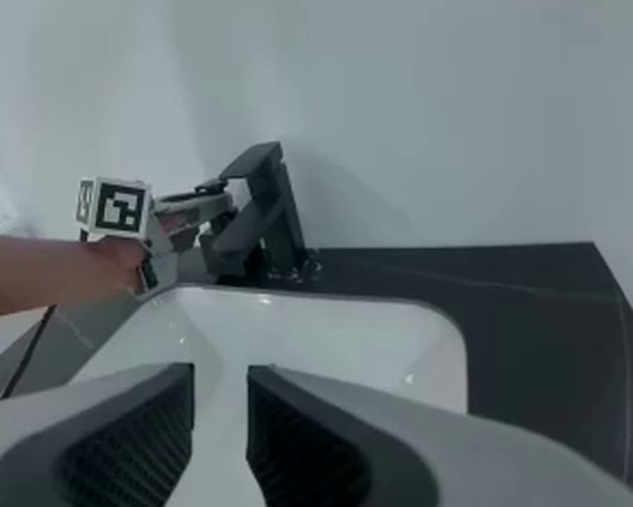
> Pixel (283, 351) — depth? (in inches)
Roughly 18.6 inches.
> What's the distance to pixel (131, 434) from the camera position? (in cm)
Roughly 7.1 centimeters.
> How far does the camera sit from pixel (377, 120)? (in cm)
Roughly 38.4 centimeters.
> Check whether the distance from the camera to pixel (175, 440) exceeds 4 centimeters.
Yes.
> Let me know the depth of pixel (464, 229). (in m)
Roughly 0.440 meters.
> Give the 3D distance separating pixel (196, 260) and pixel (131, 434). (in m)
Roughly 0.502 meters.
